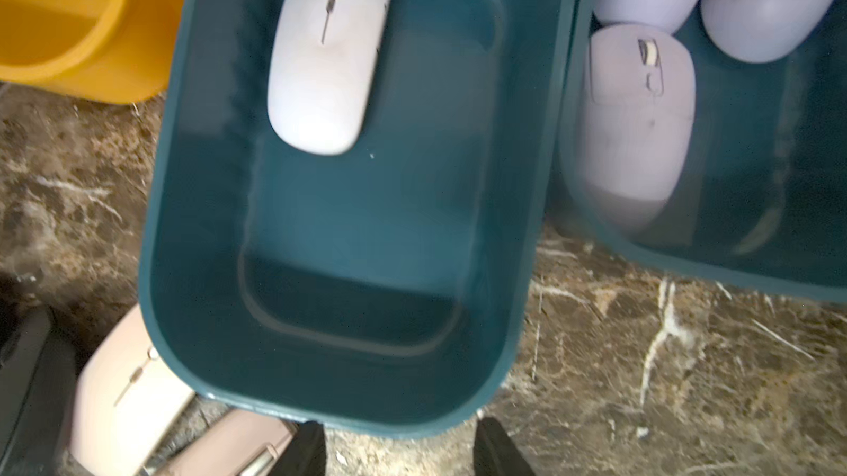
1. A horizontal line sweeps down the photo from the top edge. Which of the black mouse at column 21, row 426 or the white mouse at column 332, row 20 does it touch first?
the white mouse
2. If this photo were flipped left to right, would the white mouse at column 332, row 20 appear to the right or left of the black mouse at column 21, row 426?
left
3. If a robot asked for the item further left, in the camera's view, chose wrongly, which did it take, the white mouse at column 332, row 20 or the black mouse at column 21, row 426?
the white mouse
